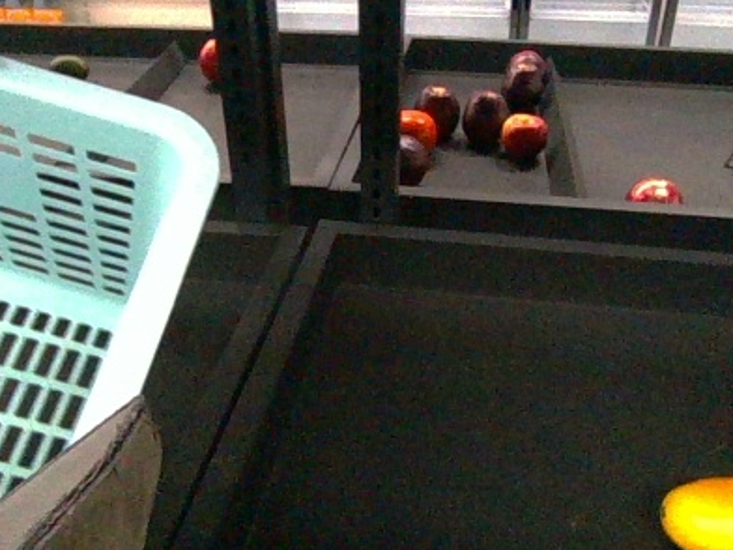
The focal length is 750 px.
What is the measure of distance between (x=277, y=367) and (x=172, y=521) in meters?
0.19

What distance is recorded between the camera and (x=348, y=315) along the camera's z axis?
0.83 meters

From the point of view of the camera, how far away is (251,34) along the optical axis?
79.4 centimetres

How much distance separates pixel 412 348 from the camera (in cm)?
79.0

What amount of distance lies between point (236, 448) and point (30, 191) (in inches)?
9.75

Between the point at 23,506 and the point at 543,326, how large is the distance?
2.534 ft

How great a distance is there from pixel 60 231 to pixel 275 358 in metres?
0.28

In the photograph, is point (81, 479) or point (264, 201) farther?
point (264, 201)

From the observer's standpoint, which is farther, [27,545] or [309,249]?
[309,249]

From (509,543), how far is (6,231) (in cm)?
43.2

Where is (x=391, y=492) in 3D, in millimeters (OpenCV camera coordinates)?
(22, 183, 635)

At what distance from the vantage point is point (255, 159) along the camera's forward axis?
0.86 meters

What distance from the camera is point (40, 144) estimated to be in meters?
0.38

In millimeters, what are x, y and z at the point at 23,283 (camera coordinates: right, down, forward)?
(-224, 5, 492)

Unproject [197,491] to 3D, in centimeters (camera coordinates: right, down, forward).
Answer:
(-11.6, 14.8, 51.9)

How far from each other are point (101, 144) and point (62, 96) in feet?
0.09

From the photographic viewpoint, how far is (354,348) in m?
0.79

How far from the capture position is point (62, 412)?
47.7 centimetres

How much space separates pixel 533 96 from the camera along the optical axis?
1095mm

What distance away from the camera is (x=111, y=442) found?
8.9cm

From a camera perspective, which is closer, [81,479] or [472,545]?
[81,479]

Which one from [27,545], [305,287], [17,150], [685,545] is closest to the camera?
[27,545]

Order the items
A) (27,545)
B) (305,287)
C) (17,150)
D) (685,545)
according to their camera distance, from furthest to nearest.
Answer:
(305,287) → (685,545) → (17,150) → (27,545)
